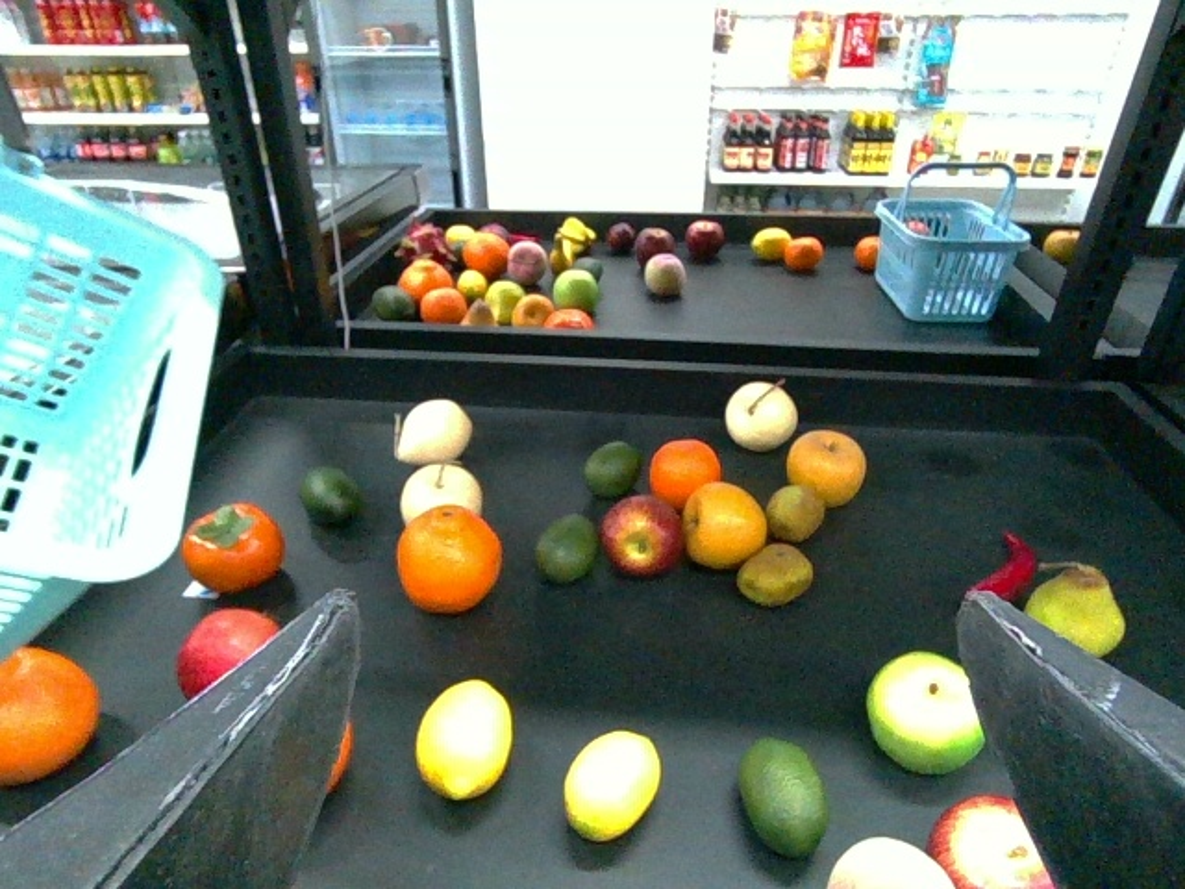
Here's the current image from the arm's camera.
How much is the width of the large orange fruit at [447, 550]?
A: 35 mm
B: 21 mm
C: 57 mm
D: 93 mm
D: 93 mm
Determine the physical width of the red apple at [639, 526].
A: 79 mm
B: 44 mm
A: 79 mm
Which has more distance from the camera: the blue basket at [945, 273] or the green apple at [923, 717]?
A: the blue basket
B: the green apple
A: the blue basket
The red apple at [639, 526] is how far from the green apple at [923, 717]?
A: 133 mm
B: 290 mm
B: 290 mm
